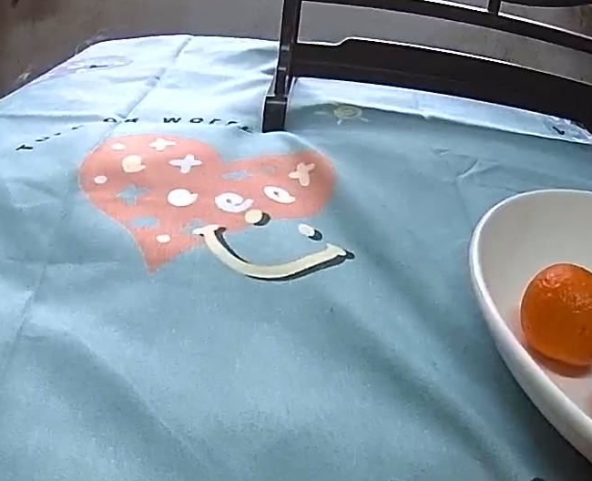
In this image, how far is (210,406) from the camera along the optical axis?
7.84 inches

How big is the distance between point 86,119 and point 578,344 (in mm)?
365

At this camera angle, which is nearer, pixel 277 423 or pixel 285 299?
pixel 277 423

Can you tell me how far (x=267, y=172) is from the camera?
0.36m

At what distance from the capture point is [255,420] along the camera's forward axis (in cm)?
19.5

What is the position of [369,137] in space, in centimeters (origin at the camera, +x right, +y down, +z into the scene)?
(5.4, -7.9, 41.7)

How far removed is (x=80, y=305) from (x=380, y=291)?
140 millimetres

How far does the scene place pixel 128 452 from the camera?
0.585 ft

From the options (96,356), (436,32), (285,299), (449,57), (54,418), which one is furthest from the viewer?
(436,32)

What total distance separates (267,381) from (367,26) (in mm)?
973

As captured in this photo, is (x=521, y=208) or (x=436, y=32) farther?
(x=436, y=32)

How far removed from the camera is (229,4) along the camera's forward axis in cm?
104.7

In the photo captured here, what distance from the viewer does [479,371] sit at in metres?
0.22

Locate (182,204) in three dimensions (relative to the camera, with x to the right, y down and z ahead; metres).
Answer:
(-0.064, -0.022, 0.314)

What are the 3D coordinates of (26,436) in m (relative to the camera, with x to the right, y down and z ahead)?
(-0.100, 0.066, 0.178)

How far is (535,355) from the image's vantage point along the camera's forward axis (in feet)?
0.73

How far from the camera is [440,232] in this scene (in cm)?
31.4

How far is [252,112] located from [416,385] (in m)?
0.30

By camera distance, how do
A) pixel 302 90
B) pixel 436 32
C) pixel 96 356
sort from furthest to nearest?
pixel 436 32 → pixel 302 90 → pixel 96 356

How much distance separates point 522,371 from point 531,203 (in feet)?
0.49

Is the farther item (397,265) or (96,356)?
(397,265)

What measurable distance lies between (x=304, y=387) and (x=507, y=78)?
0.39 meters

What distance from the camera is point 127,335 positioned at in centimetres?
22.7
